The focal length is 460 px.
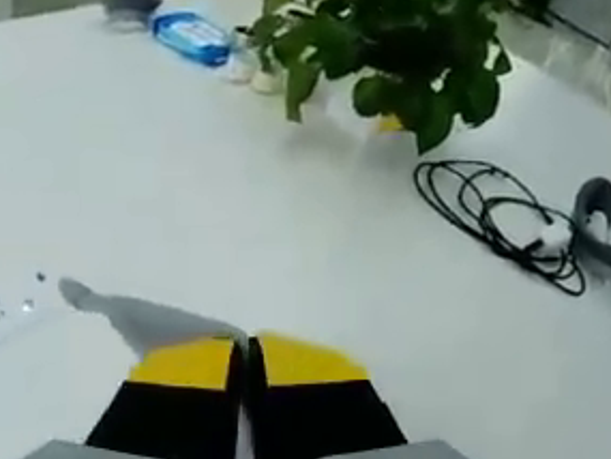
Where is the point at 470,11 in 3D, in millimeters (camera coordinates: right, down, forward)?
(231, -280, 534)

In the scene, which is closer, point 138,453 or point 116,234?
point 138,453

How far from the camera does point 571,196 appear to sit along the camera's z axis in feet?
2.58

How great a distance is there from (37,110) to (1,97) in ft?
0.22

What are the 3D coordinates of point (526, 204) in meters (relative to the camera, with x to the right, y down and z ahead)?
(0.377, -0.026, 0.714)

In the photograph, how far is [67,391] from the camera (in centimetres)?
31.1

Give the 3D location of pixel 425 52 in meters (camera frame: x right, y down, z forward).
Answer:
(0.159, -0.221, 0.542)

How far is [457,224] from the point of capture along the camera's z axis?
24.41 inches

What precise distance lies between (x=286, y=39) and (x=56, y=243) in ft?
1.34

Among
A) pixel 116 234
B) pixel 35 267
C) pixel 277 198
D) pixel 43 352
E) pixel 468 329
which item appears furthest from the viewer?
pixel 277 198

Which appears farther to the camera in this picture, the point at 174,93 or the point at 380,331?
the point at 174,93

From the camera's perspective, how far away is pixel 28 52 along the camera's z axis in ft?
2.02

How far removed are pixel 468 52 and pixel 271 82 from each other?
32.8 cm

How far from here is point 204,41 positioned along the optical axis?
0.74 meters

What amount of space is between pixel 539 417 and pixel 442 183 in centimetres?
39.1

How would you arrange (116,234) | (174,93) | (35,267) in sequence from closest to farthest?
(35,267) → (116,234) → (174,93)

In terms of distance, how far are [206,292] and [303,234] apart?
0.470 feet

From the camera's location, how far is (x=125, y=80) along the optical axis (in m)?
0.64

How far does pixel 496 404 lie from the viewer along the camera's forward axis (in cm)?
42.0

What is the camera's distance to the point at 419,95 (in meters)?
0.56

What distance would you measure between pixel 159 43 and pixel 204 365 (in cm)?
79.6

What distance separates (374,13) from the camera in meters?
0.53
